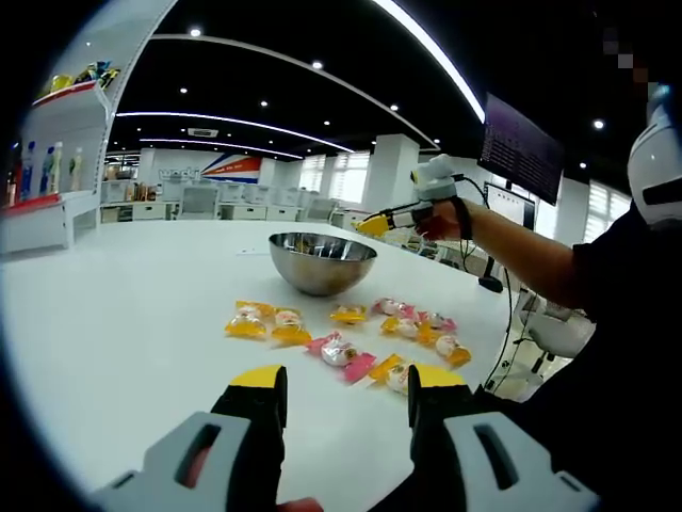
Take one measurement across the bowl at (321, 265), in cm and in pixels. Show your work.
Physical size ≈ 15.8 cm
Edge pixels: (272, 258), (368, 272)
Size in pixels = √((368 - 272)² + (272 - 258)²) = 97 px
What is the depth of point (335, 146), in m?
5.495
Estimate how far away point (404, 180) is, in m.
4.339
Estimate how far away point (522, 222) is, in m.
0.859
